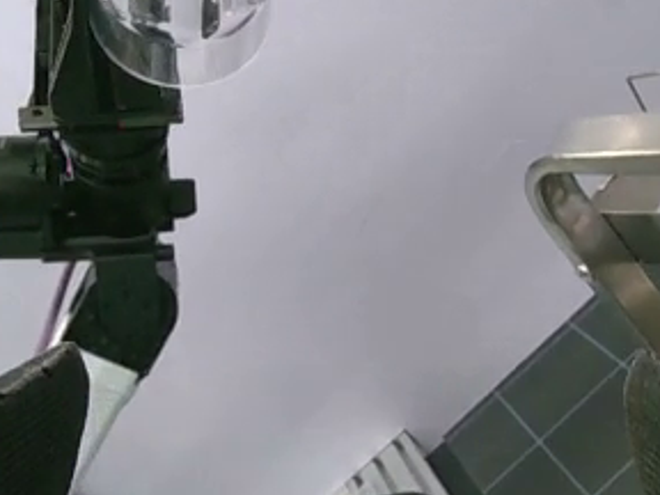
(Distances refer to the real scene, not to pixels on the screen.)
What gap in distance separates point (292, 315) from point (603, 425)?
0.329 metres

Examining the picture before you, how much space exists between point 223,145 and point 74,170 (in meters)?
0.366

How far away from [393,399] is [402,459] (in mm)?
65

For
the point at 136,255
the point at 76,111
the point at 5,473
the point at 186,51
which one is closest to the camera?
the point at 5,473

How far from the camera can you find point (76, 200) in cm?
52.1

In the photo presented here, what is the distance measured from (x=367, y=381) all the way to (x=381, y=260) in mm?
138

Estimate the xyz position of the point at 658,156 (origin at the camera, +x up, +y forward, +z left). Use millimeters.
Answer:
(26, 257, -96)

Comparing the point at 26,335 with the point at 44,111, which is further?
the point at 26,335

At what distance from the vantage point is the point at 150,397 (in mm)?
924

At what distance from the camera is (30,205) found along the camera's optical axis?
0.514m

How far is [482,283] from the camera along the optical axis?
0.974 m

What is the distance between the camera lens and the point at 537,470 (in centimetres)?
81.7

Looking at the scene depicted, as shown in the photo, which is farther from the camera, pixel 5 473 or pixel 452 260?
pixel 452 260

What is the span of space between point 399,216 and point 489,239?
106mm

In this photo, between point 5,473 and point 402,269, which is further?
point 402,269

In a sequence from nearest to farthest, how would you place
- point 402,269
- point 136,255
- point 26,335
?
point 136,255
point 26,335
point 402,269

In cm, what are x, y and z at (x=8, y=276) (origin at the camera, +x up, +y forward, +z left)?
(-2.7, 85.2, 30.0)

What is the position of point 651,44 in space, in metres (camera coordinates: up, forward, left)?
(0.217, 0.942, -0.344)

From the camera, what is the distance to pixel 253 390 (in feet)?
3.114

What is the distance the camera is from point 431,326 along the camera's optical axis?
97.6 cm

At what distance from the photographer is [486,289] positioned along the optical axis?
0.978 m

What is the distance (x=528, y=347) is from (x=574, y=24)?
1.171 ft

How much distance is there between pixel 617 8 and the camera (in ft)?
3.027
